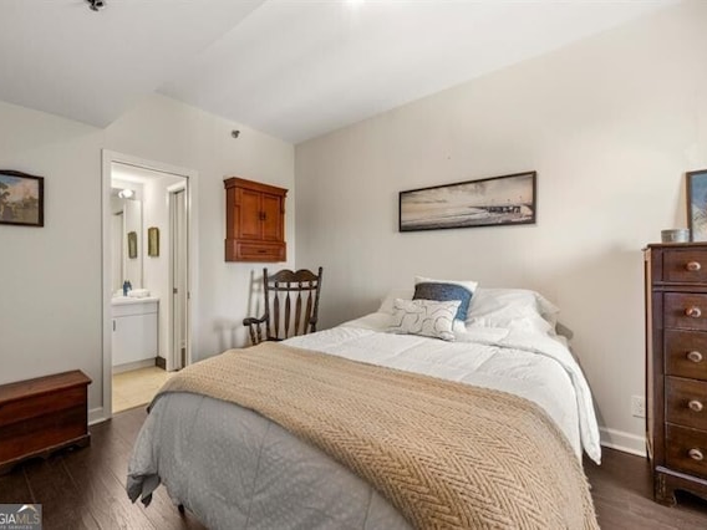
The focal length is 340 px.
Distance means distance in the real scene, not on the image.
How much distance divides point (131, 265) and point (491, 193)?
4424 mm

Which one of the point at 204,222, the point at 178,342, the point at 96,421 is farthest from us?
the point at 178,342

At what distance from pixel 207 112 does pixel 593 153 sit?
3267mm

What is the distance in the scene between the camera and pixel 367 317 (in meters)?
2.67

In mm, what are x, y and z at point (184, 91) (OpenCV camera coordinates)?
(-1432, -1477, 2927)

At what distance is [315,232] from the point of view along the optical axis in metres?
3.90

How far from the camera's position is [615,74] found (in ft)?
7.05

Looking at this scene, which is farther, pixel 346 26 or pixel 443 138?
pixel 443 138

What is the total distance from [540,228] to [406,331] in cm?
125

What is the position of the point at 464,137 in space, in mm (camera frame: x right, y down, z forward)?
(924, -1054, 2781)

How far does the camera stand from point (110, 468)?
6.69 ft

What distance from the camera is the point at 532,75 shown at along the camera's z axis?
247 cm

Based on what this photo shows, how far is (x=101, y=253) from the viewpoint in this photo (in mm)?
2658

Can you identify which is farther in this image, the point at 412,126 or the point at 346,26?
the point at 412,126

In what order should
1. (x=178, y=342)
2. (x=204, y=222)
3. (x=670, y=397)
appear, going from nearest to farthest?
(x=670, y=397) < (x=204, y=222) < (x=178, y=342)

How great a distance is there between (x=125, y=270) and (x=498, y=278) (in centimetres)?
454

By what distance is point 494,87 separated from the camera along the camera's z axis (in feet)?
8.66

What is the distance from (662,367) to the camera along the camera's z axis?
163cm

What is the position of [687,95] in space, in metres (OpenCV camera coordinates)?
(1.95, -0.99, 1.93)

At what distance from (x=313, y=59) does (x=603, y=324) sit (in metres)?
2.70

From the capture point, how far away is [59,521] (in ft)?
5.20

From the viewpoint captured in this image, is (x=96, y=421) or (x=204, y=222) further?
(x=204, y=222)

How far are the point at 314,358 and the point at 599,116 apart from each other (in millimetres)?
2383
